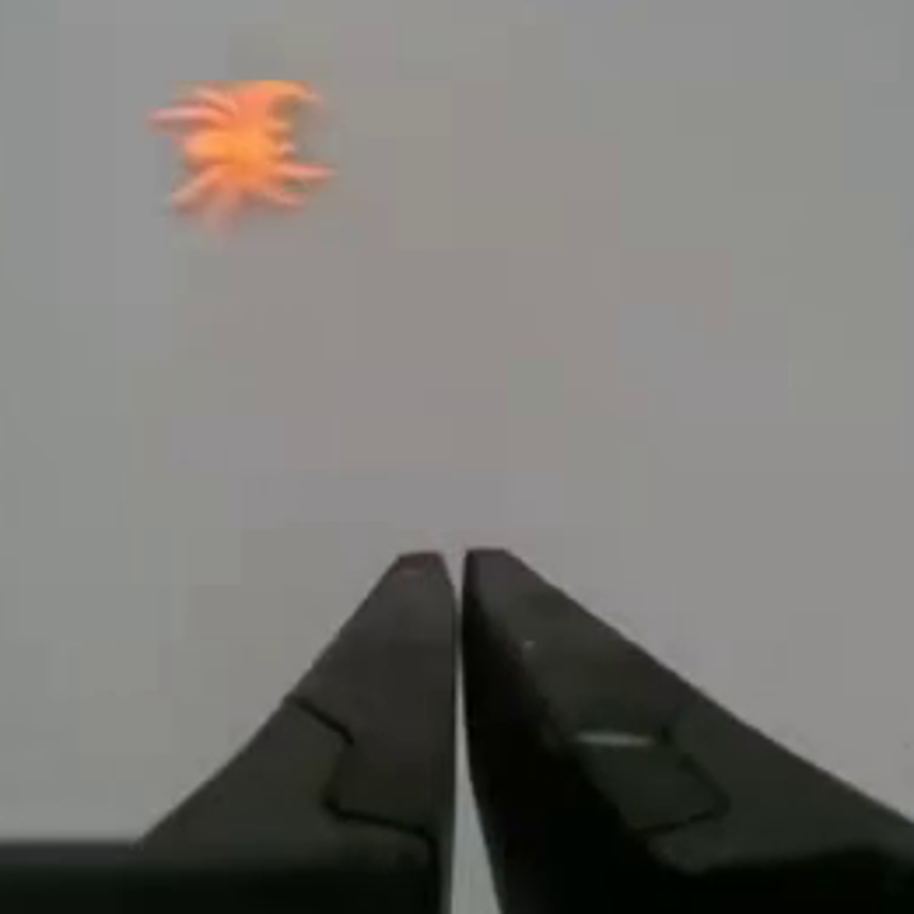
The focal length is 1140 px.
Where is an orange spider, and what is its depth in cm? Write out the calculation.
Pixel: (239, 145)
Opposite edges: (232, 89), (255, 198)
Apparent size = √((255 − 232)² + (198 − 89)²) = 111 px
Real size ≈ 2.3 cm
Depth = focal length × real size ÷ apparent size = 1140 × 2.3 ÷ 111 = 23.6 cm
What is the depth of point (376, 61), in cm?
22.8
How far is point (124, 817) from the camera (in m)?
0.206
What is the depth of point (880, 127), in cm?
22.1
